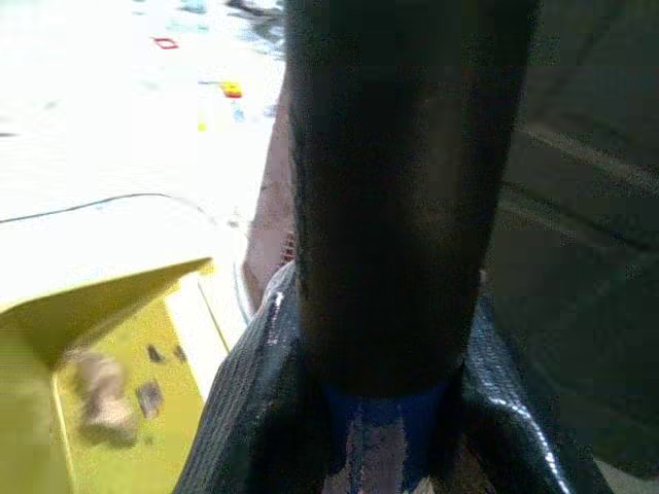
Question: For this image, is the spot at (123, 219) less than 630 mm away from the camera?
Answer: No.

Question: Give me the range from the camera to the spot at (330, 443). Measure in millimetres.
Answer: Roughly 65 mm from the viewpoint.

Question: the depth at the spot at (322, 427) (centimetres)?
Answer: Maybe 6.2 cm.

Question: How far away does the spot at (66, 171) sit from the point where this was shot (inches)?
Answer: I'd say 37.4 in.

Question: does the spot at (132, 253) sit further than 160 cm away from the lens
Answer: No.

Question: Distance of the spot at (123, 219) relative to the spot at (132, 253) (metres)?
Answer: roughly 0.094 m

